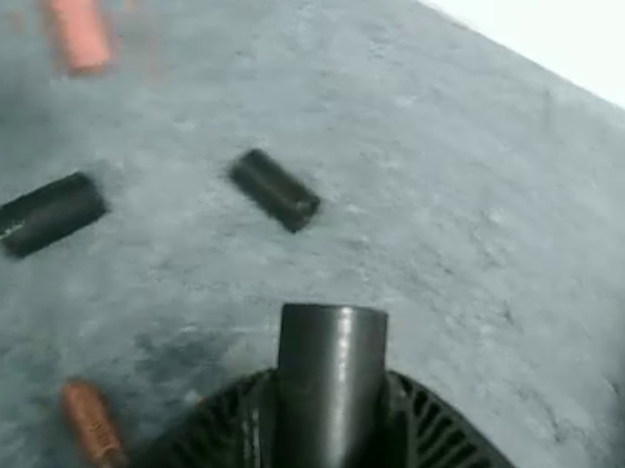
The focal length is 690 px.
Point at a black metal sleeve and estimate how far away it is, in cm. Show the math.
Pixel: (333, 345)
Opposite edges: (275, 413), (381, 420)
Size in the image = sqrt((381 - 275)**2 + (420 - 413)**2) = 106 px
Real size ~ 1.9 cm
Distance from the camera = focal length * real size / size in the image = 690 * 1.9 / 106 = 12.4 cm
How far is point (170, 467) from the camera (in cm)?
9.6
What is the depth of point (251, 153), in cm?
27.1
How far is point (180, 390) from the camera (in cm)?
20.9
